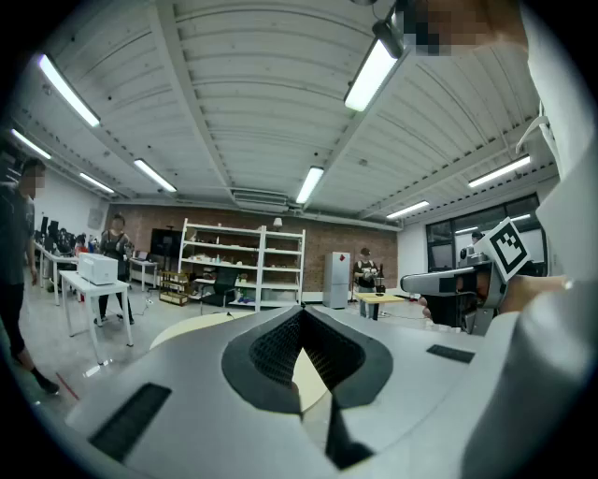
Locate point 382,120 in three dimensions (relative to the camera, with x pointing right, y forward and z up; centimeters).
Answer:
(94.6, 123.4, 137.3)

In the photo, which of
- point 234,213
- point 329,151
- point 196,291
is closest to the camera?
point 329,151

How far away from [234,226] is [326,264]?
275.7 cm

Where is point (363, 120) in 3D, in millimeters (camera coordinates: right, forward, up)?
(635, 1131, 1200)

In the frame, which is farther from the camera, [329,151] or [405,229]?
[405,229]

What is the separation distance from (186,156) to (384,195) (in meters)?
4.258

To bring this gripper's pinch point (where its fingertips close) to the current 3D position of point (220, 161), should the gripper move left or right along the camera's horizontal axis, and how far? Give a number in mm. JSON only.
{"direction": "left", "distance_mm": 1439}

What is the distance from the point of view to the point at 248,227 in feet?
12.203

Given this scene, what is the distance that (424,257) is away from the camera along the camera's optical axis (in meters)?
3.728

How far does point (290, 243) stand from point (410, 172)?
10.679 ft

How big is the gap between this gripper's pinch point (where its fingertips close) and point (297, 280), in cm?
372.3

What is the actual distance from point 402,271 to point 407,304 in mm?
1304

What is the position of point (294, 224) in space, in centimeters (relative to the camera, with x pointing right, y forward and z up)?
(-20.6, 403.8, 37.6)

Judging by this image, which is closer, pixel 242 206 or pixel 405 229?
pixel 242 206

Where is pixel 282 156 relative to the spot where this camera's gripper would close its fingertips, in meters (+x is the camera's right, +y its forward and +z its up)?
(-0.322, 1.991, 1.362)

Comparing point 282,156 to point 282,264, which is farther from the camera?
point 282,264

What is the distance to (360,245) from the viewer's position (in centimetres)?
441.1

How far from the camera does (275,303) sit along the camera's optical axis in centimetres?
321.3

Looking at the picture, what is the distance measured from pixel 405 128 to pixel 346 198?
2.256 metres

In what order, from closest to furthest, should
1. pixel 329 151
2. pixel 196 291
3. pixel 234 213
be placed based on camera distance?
pixel 329 151 < pixel 196 291 < pixel 234 213

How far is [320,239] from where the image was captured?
415.1 cm

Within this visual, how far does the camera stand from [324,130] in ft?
5.067

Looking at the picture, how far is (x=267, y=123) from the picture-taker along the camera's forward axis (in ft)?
4.830

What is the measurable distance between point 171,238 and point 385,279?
6747 mm

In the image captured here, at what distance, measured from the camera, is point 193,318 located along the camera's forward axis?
77.9 centimetres

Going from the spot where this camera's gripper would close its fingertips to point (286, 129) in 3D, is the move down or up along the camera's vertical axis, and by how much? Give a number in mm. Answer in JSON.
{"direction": "up", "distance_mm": 1450}

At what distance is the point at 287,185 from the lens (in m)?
3.026
